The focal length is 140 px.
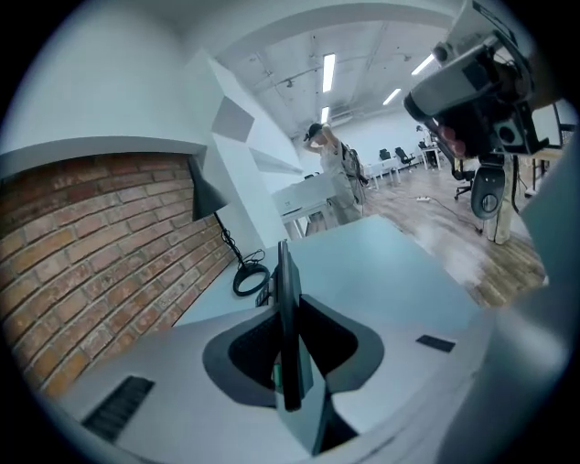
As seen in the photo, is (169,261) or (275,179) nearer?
(169,261)

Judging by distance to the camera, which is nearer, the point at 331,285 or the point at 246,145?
the point at 331,285

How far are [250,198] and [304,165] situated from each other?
14.843 feet

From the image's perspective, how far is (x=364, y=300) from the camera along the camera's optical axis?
23.5 cm

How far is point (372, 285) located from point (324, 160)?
5.037 feet

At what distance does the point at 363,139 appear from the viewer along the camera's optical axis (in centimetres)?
433.4

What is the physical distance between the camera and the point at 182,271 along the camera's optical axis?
18.07 inches

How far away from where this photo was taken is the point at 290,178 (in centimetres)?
312.1

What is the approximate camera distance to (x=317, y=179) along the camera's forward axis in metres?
1.19

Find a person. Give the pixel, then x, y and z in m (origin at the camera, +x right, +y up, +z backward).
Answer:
(332,166), at (0.474, 0.735, -1.409)

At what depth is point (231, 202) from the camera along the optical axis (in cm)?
69.9

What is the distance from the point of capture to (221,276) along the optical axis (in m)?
0.60

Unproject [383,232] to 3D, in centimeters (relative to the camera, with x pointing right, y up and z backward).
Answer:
(31.5, -0.4, -41.1)

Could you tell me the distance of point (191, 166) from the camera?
404mm

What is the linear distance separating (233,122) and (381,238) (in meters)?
0.97

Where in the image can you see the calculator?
(287, 313)

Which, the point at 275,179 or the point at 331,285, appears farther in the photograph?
the point at 275,179

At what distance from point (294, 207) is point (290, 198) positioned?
0.10 m

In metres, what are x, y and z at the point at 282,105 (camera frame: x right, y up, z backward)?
(-0.202, 3.182, -2.729)
